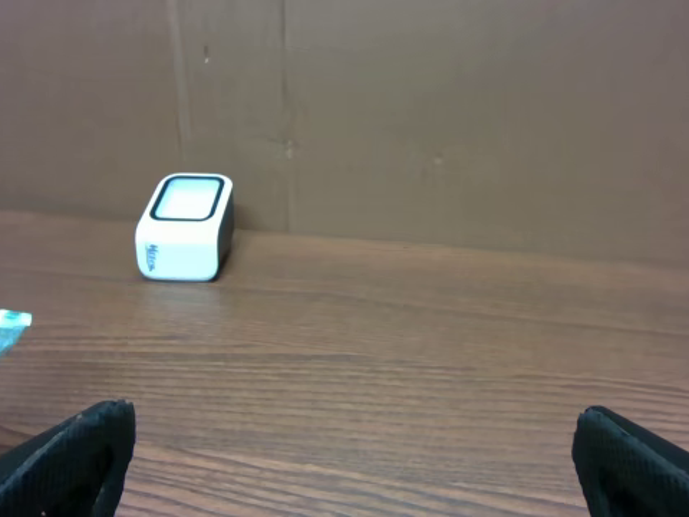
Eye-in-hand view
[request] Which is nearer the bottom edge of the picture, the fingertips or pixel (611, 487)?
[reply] pixel (611, 487)
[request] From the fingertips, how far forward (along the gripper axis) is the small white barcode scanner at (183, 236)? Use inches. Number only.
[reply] 15.1
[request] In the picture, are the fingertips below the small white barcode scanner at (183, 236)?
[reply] yes
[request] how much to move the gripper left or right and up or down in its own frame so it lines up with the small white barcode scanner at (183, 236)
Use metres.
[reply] left 0.183, then down 0.113
